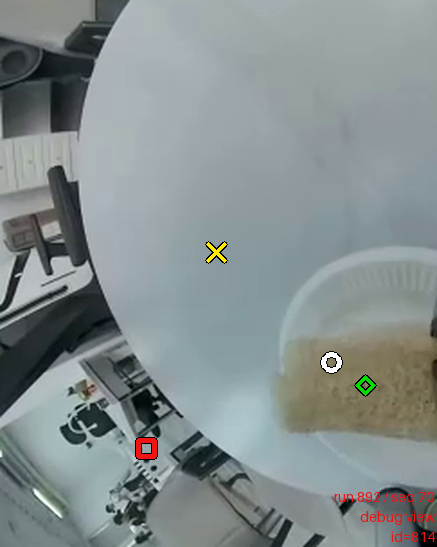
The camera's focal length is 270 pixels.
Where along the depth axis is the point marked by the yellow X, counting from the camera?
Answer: Approx. 212 millimeters
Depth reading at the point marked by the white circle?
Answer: Approx. 103 millimeters
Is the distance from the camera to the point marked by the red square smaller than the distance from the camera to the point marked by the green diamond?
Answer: No
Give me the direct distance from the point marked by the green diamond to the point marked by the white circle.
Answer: Approx. 18 millimeters
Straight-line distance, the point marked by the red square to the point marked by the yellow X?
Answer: Approx. 4910 millimeters
